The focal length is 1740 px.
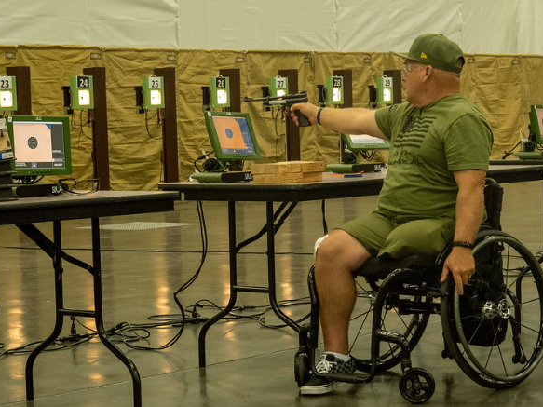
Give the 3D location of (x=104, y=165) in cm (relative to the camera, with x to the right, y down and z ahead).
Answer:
(-197, -45, 2046)

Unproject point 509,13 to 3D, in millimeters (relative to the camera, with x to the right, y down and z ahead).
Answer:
(4182, -3333, 30489)

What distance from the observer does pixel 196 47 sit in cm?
2384

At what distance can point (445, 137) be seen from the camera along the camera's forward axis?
6253mm

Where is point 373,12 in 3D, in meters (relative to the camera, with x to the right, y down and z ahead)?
(1.61, -2.99, 27.24)

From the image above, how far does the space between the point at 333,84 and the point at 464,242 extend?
48.5ft

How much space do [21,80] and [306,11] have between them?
301 inches

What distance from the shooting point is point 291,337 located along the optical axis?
842 cm

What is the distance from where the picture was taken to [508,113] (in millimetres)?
30652

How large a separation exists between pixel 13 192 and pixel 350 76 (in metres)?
15.5

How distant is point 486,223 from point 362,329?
218 cm

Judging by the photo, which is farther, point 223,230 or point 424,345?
point 223,230

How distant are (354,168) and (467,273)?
3843 mm

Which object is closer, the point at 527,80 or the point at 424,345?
the point at 424,345

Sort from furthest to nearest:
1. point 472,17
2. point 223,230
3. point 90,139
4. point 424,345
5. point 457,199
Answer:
1. point 472,17
2. point 90,139
3. point 223,230
4. point 424,345
5. point 457,199

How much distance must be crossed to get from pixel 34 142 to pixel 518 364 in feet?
7.57

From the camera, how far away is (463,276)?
594 centimetres

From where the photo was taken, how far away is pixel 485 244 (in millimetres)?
6231

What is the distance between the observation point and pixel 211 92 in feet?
65.1

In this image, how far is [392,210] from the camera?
653 cm

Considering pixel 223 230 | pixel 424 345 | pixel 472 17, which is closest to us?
pixel 424 345

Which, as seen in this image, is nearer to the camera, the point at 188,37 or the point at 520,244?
the point at 520,244

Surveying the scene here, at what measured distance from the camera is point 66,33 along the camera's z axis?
852 inches
